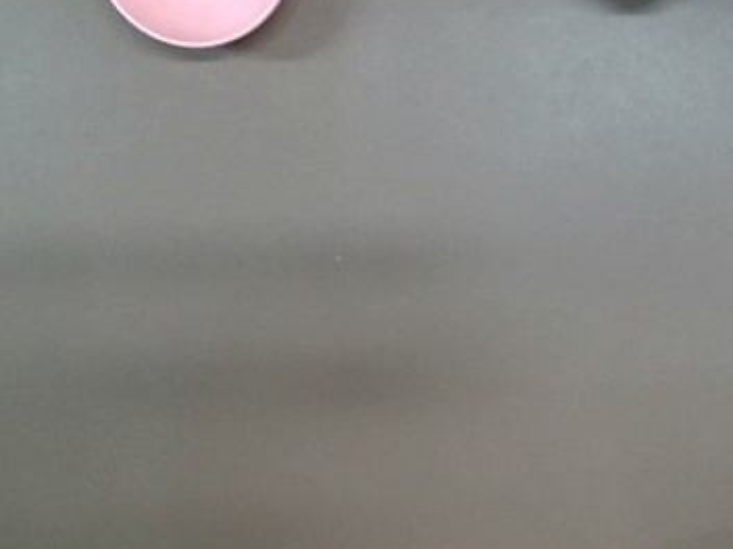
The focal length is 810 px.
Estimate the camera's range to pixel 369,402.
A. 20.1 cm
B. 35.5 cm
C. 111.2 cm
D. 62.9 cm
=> D. 62.9 cm
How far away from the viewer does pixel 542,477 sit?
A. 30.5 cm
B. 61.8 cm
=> B. 61.8 cm
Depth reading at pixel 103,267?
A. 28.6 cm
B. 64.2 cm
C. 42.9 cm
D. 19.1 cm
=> B. 64.2 cm
